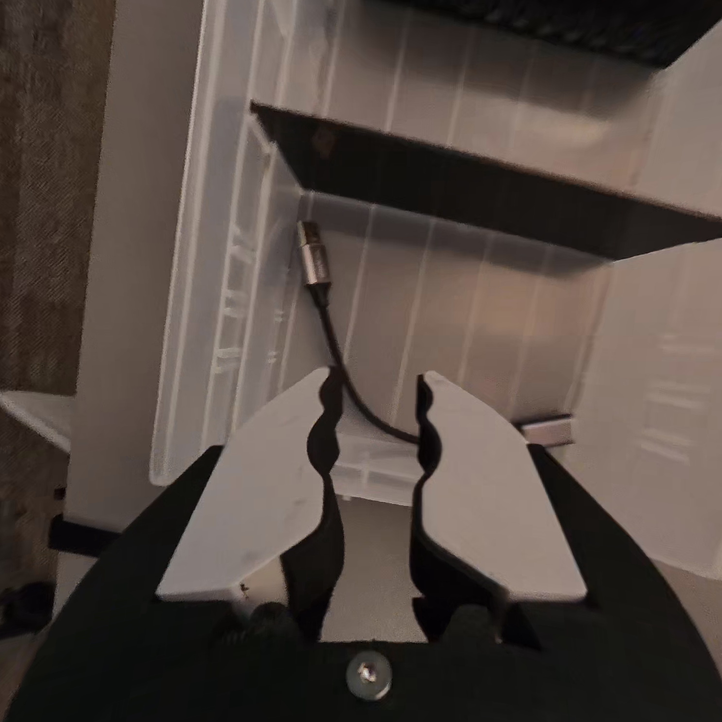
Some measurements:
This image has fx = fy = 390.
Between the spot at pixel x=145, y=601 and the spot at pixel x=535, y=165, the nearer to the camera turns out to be the spot at pixel x=145, y=601.
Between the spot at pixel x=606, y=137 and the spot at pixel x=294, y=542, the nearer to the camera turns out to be the spot at pixel x=294, y=542.
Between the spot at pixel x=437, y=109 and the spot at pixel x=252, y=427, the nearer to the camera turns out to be the spot at pixel x=252, y=427.
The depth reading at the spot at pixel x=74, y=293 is 38.0in.
